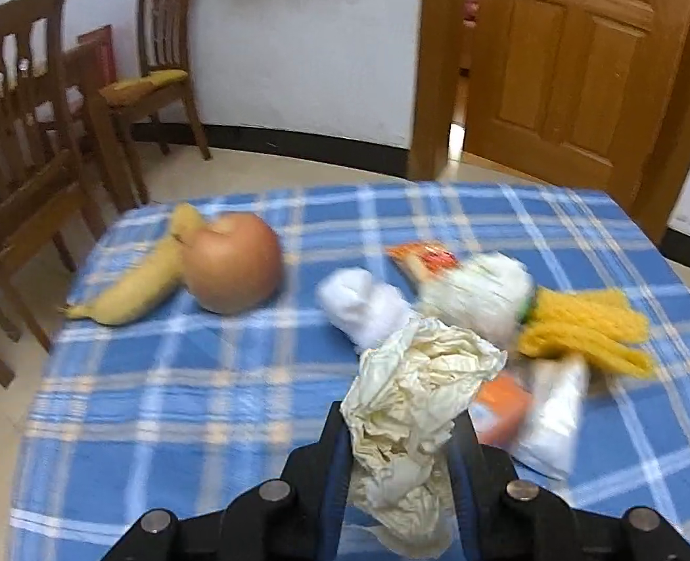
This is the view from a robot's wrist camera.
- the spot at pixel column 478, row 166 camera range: 1604 millimeters
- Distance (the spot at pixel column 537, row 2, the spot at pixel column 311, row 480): 1643 millimeters
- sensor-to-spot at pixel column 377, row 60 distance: 1270 millimeters
